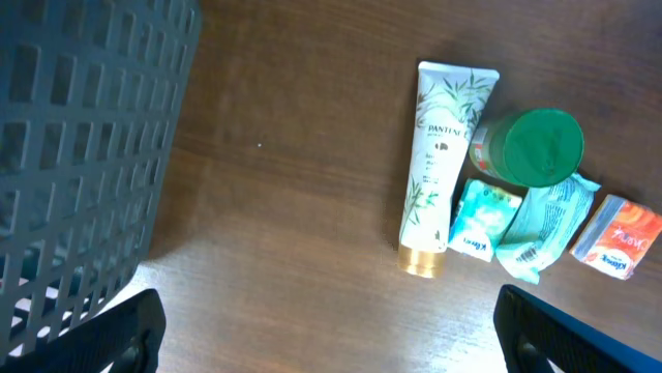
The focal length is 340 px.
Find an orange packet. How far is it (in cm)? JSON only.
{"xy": [619, 234], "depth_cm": 33.5}
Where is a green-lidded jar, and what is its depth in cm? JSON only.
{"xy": [528, 145], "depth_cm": 27.4}
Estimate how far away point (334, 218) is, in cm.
37.7
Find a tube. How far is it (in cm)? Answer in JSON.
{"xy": [456, 87], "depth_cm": 32.6}
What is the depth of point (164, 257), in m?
0.39
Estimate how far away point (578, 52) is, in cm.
33.8
